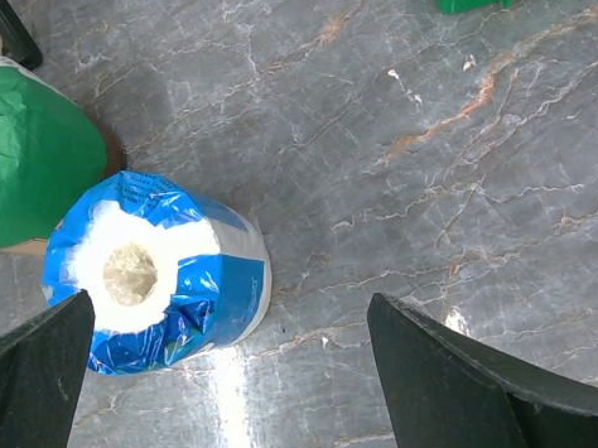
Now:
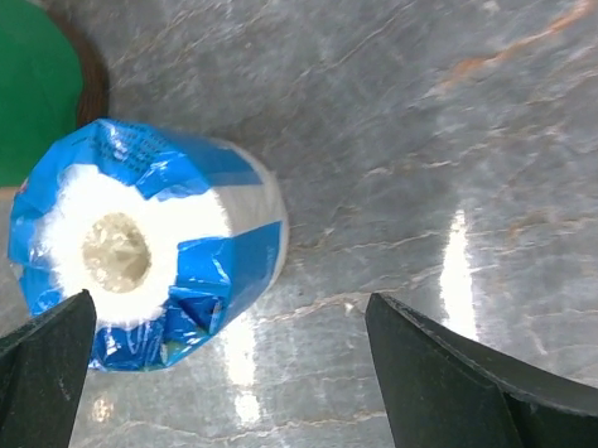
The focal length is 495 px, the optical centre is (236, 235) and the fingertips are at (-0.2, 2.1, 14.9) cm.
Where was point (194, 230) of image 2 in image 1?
[191, 250]
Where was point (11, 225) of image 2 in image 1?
[47, 255]
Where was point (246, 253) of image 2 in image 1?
[232, 272]
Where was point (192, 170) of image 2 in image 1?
[190, 203]
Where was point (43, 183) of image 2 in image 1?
[76, 219]
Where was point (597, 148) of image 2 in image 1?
[509, 198]
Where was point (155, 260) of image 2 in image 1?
[160, 276]
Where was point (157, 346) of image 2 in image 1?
[159, 347]
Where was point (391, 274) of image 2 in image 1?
[359, 309]
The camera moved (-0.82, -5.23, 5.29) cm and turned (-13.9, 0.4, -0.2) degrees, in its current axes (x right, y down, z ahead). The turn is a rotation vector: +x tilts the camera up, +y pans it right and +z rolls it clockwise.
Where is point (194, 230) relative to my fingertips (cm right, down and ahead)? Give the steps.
Match in image 1: (191, 250)
Lens distortion: small
With the camera's turn undone = (191, 250) rotated by (13.9, -0.4, 0.2) degrees = (187, 128)
Parallax in y = 128 − 230 = -102 px
Pixels from centre = 128 − 235 = -107 px
Depth = (focal length × move down − pixels from centre × move ahead) / parallax = (495 × (-5.23) − (-107) × 5.29) / (-102) = (-2588.85 − (-566.03)) / (-102) = -2022.82 / (-102) = 19.8 cm
Right of the camera = (x − centre x) × depth / focal length = (194 − 236) × 19.8 / 495 = -1.7 cm
Down from the camera = (y − centre y) × depth / focal length = (230 − 235) × 19.8 / 495 = -0.2 cm
Offset = (right, down, depth) − fingertips = (-1.7, -0.2, 19.8) − (-0.2, 2.1, 14.9) = (-1.5, -2.3, 4.9) cm
Would the fingertips close on that exact spot? no
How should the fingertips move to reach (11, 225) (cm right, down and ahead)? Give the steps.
Match in image 1: (47, 255)
Lens distortion: small
With the camera's turn undone = (47, 255) rotated by (13.9, -0.4, 0.2) degrees = (39, 133)
Parallax in y = 133 − 225 = -92 px
Pixels from centre = 133 − 235 = -102 px
Depth = (focal length × move down − pixels from centre × move ahead) / parallax = (495 × (-5.23) − (-102) × 5.29) / (-92) = (-2588.85 − (-539.58)) / (-92) = -2049.27 / (-92) = 22.3 cm
Right of the camera = (x − centre x) × depth / focal length = (11 − 236) × 22.3 / 495 = -10.1 cm
Down from the camera = (y − centre y) × depth / focal length = (225 − 235) × 22.3 / 495 = -0.5 cm
Offset = (right, down, depth) − fingertips = (-10.1, -0.5, 22.3) − (-0.2, 2.1, 14.9) = (-9.9, -2.6, 7.4) cm
Would the fingertips close on that exact spot? no
